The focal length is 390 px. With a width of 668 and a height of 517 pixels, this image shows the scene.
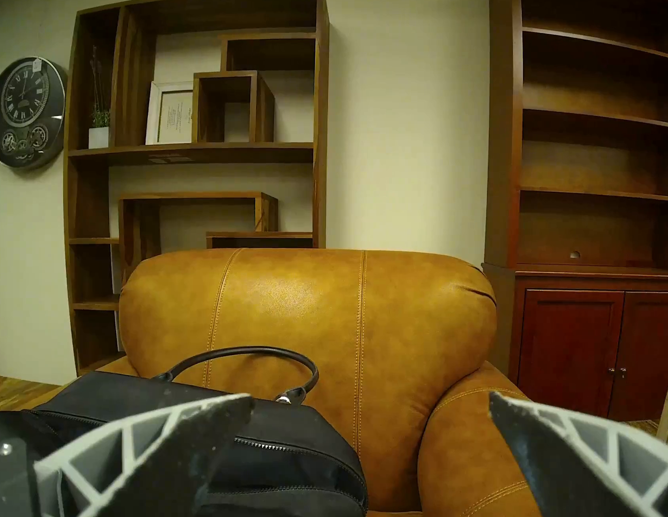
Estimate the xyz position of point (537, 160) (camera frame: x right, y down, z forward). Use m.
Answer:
(0.944, -0.476, 1.720)

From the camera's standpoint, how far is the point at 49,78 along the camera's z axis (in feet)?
6.01

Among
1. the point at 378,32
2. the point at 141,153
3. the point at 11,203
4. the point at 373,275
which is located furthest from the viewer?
the point at 11,203

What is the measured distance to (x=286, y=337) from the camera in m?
0.72

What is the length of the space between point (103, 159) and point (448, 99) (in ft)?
5.20

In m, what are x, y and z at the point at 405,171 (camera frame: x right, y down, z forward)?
(0.326, -0.414, 1.788)

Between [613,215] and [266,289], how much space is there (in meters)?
1.78

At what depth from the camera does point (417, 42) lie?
5.743 ft

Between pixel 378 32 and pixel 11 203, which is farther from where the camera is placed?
pixel 11 203

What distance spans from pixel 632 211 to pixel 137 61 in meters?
2.45

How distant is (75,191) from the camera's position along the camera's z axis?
5.511 feet

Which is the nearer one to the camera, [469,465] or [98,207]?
[469,465]

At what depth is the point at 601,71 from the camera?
1.65m

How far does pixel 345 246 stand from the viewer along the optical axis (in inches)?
72.19

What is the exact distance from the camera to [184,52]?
1.85 metres

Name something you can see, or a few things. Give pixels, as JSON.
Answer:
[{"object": "bag", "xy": [262, 492]}]

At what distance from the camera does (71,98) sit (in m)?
1.62

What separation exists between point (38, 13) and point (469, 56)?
7.721 feet
